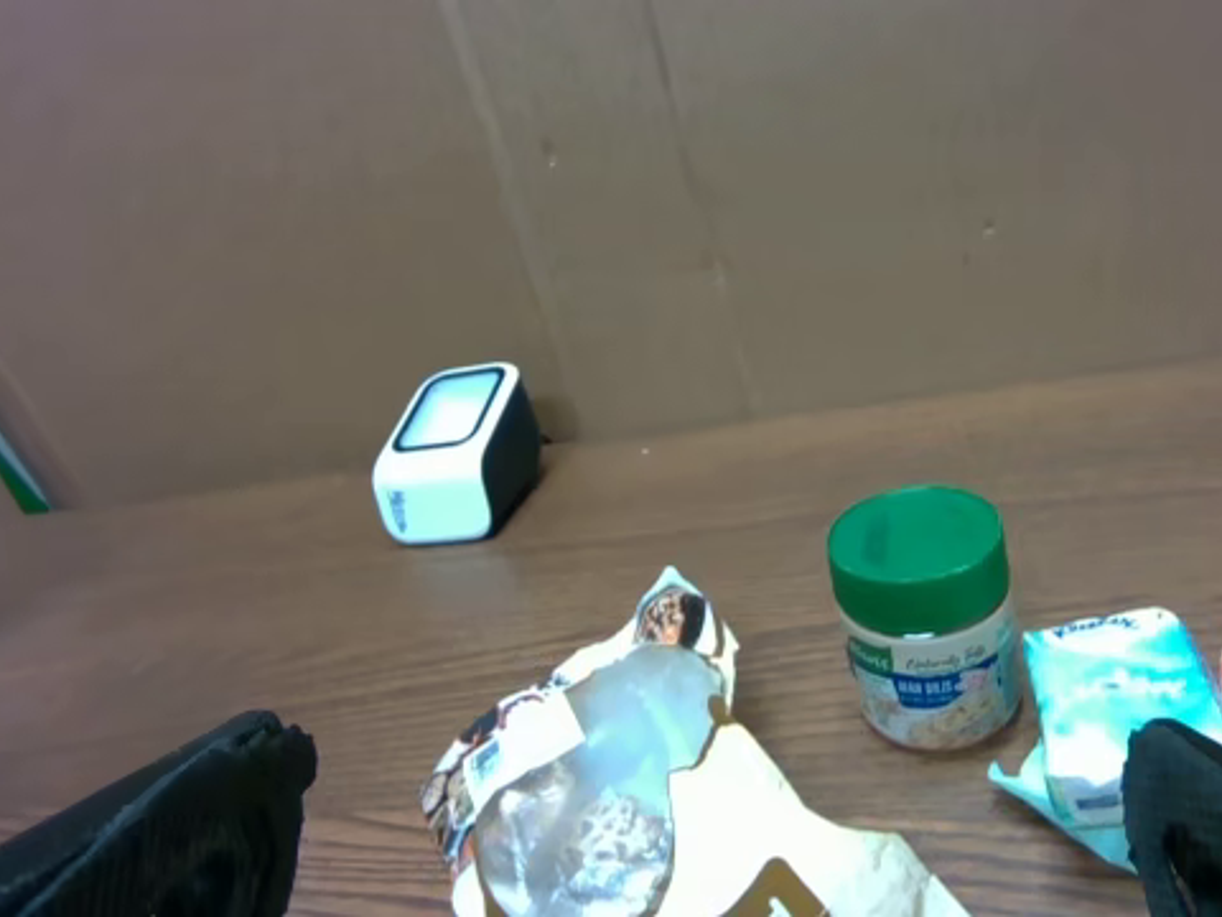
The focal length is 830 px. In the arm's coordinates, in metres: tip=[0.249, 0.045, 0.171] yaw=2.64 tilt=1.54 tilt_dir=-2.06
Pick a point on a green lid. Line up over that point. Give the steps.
Green lid: pixel (917, 543)
Where the gripper would land: below the image
Offset right in the image ~ 0.044 m
Offset up in the image ~ 0.186 m
Image right, in the arm's axes = (cos(yaw), sin(yaw)) = (cos(2.64), sin(2.64)) = (-0.877, 0.481)
Image up, in the arm's axes = (-sin(yaw), cos(yaw)) = (-0.481, -0.877)
Move = offset right * image right + offset up * image up = 0.044 * (-0.877, 0.481) + 0.186 * (-0.481, -0.877) = (-0.128, -0.142) m
Goal = tip + move = (0.249, 0.045) + (-0.128, -0.142) = (0.121, -0.097) m
Length of the move = sqrt((-0.128)**2 + (-0.142)**2) = 0.191 m
Lined up to begin with (within 0.02 m)? 0.191 >= 0.02, so no
